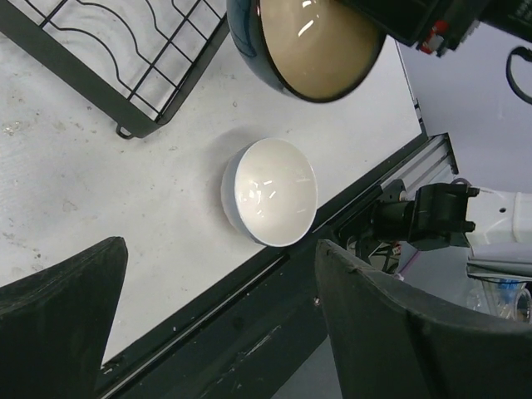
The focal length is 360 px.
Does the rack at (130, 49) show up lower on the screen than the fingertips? Nope.
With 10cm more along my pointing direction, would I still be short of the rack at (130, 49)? yep
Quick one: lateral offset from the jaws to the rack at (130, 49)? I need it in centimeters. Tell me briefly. Close to 10.3cm to the left.
